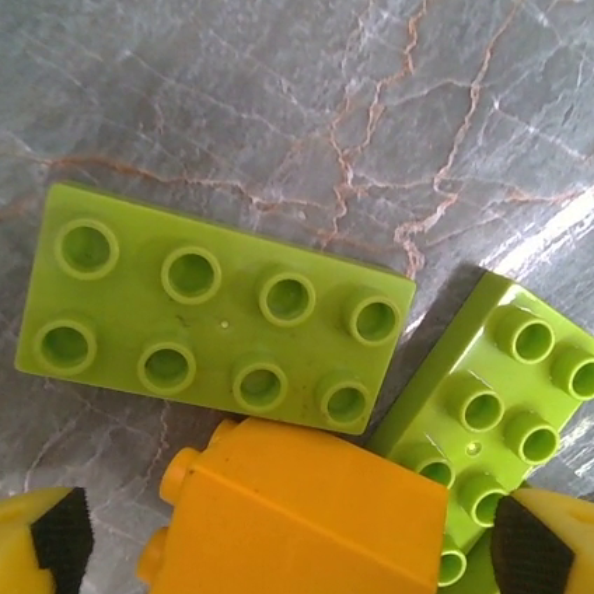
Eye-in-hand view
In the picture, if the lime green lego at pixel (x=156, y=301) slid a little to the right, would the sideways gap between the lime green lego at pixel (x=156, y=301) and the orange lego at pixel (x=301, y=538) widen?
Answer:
no
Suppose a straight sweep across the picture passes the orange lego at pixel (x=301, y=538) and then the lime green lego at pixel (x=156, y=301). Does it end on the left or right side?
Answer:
left
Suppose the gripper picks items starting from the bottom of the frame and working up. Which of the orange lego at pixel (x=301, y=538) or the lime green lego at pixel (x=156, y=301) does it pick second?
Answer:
the lime green lego
